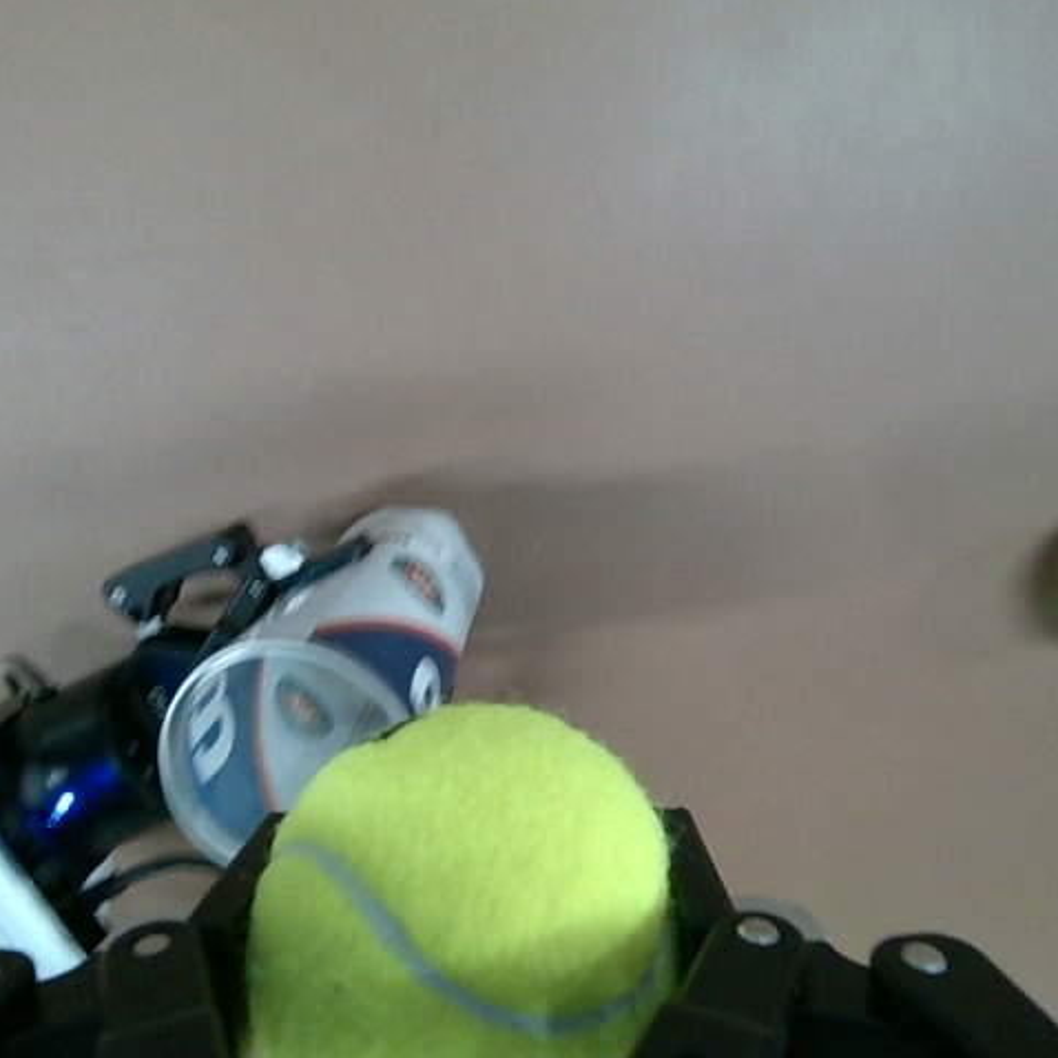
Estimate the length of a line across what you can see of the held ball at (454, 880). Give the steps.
Actual span ≈ 6.0 cm
Endpoints: (257, 880), (671, 880)
Span in the image = 671 - 257 = 414 px
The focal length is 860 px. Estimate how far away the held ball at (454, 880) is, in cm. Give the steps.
Distance = focal length × actual span / span in the image = 860 × 6.0 / 414 = 12.5 cm
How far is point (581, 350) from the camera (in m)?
0.415
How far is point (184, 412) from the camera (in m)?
0.429
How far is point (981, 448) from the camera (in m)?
0.422
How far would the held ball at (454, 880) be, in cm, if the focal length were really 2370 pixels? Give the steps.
Distance = focal length × actual span / span in the image = 2370 × 6.0 / 414 = 34.3 cm
